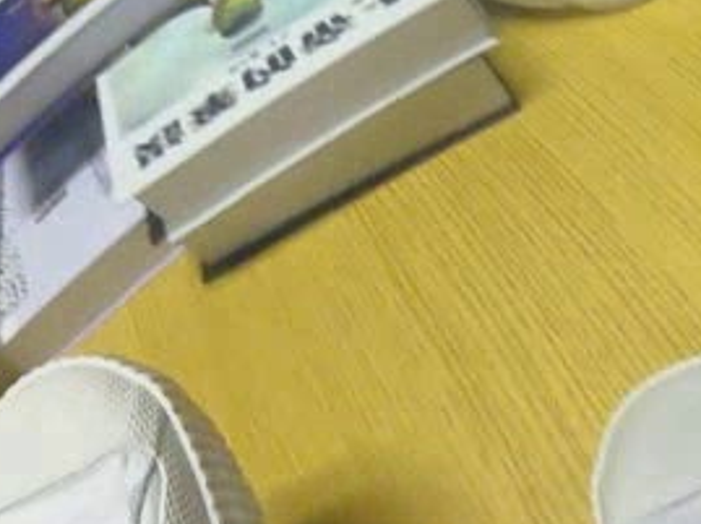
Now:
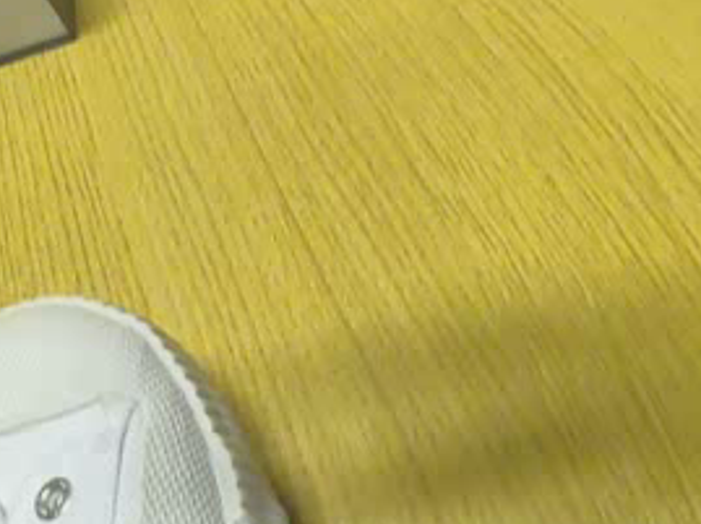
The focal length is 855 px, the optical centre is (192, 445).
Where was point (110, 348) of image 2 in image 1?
out of view
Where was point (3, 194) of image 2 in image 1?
[538, 263]
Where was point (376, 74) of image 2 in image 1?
out of view
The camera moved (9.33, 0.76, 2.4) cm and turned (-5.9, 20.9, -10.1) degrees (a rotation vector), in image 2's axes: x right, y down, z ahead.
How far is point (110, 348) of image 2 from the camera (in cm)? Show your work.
Match in image 1: out of view, so can't triangulate
Depth by eye ≈ 17.4 cm
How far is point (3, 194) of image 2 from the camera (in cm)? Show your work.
Match in image 1: (538, 263)
Lens distortion: too large to triangulate
Depth by eye ≈ 27.4 cm
